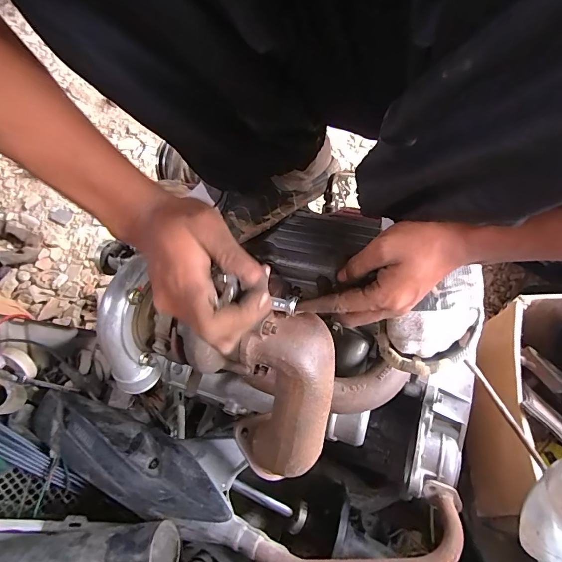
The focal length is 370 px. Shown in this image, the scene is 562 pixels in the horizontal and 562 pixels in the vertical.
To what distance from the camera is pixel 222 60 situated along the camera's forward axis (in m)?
0.28

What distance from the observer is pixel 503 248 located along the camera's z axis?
0.29 m

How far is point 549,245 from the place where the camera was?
0.27m

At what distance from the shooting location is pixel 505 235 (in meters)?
0.29

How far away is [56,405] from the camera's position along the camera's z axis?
67.1 centimetres

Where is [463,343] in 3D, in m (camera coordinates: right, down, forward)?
(0.189, 0.064, 0.387)

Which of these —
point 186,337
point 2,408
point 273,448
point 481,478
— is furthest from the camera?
point 481,478

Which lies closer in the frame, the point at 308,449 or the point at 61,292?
the point at 308,449

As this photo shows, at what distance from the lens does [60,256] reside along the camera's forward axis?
4.412ft

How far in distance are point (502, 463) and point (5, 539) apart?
82.1cm

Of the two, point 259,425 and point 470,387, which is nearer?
point 259,425

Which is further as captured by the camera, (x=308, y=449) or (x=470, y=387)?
(x=470, y=387)

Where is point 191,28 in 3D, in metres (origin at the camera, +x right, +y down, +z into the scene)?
(-0.060, -0.168, 0.249)

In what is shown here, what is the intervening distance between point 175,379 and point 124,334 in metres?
0.22

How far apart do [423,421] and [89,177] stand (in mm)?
568

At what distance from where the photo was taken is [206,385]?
559 millimetres

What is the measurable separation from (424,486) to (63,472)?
1.989 feet

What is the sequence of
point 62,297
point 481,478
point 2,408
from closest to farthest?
1. point 2,408
2. point 481,478
3. point 62,297

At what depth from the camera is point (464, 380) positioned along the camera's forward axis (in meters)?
0.60

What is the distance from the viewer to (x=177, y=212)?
27.0cm

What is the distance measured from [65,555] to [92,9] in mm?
636

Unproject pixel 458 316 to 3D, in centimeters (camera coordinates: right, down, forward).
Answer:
(18.3, 3.6, 38.7)

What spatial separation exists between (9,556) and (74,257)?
3.351ft
